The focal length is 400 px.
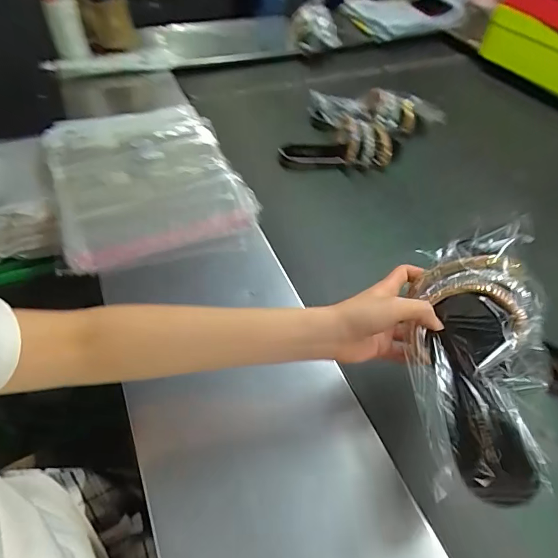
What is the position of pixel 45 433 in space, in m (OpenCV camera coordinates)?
(-0.301, 0.199, 0.515)

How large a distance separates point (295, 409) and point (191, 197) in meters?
0.35

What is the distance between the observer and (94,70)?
3.107 ft

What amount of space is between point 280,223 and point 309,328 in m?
0.51

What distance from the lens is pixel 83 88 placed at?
3.436 feet

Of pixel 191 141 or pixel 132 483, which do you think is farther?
pixel 191 141

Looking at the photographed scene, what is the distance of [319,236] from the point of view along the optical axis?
0.84 meters

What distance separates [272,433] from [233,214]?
1.045 feet

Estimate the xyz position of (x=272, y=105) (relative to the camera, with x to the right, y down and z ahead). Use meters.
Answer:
(-0.018, -0.443, 1.023)

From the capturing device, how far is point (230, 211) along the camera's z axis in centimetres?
61.0

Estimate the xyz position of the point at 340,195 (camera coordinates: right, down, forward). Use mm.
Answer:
(122, -165, 791)

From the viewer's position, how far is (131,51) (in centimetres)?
96.3

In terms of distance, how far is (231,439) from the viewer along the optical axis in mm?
515

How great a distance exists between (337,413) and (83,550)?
320 millimetres

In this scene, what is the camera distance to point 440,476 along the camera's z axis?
31.3 cm

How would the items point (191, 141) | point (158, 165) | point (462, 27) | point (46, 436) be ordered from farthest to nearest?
point (462, 27), point (191, 141), point (158, 165), point (46, 436)

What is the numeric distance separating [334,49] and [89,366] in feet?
3.50

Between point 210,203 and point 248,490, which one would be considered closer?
point 248,490

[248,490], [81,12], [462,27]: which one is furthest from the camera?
[462,27]

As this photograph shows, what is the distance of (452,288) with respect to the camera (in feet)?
1.16

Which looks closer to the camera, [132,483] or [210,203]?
[132,483]

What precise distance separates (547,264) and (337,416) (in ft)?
1.45

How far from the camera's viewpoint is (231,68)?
1044 millimetres
